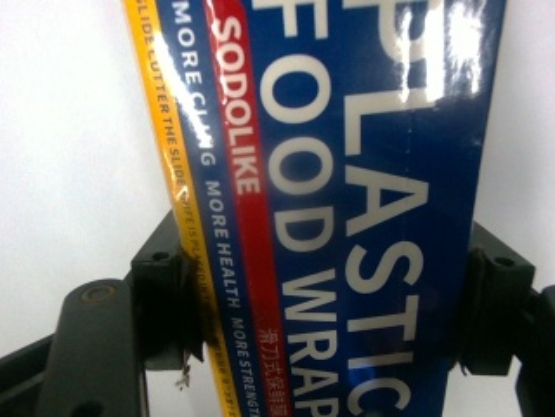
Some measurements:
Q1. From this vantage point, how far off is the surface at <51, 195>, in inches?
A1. approx. 5.8 in

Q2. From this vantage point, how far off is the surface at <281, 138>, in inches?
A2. approx. 2.5 in

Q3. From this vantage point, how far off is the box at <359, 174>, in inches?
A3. approx. 2.6 in

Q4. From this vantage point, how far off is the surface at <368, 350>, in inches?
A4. approx. 3.2 in

